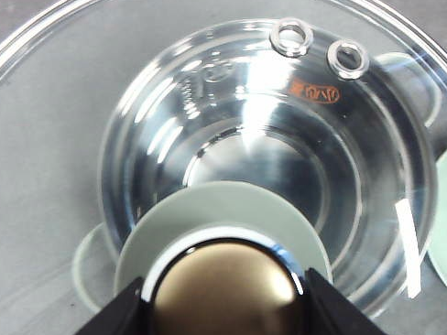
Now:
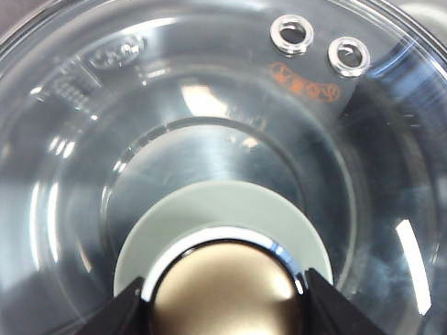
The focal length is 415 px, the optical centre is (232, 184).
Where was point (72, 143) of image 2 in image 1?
[183, 125]
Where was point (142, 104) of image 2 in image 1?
[225, 109]
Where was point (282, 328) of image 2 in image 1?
moved
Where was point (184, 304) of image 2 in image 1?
moved
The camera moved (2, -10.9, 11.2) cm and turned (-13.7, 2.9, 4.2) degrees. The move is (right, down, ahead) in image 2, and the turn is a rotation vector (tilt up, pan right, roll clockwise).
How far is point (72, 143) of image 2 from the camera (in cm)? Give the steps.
In image 1: (183, 125)
Lens distortion: small
Corrected for the turn = (183, 125) rotated by (13.7, -2.9, -4.2) degrees = (149, 22)
Parallax in y = 22 - 143 = -121 px
Pixels from centre = 22 - 184 = -162 px
Depth = (focal length * move down - pixels from centre * move ahead) / parallax = (415 * (-10.9) - (-162) * 11.2) / (-121) = (-4523.5 - (-1814.4)) / (-121) = -2709.1 / (-121) = 22.4 cm
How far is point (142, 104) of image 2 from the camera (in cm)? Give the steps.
In image 1: (225, 109)
Lens distortion: small
Corrected for the turn = (225, 109) rotated by (13.7, -2.9, -4.2) degrees = (193, 1)
Parallax in y = 1 - 104 = -103 px
Pixels from centre = 1 - 184 = -183 px
Depth = (focal length * move down - pixels from centre * move ahead) / parallax = (415 * (-10.9) - (-183) * 11.2) / (-103) = (-4523.5 - (-2049.6)) / (-103) = -2473.9 / (-103) = 24.0 cm
